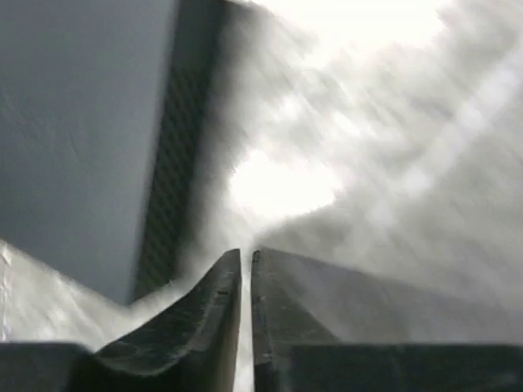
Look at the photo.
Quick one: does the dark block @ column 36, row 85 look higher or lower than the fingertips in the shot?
higher
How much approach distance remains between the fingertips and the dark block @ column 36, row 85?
4.2 centimetres
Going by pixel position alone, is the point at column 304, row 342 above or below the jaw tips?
below
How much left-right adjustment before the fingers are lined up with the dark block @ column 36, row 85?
left: 6.5 centimetres
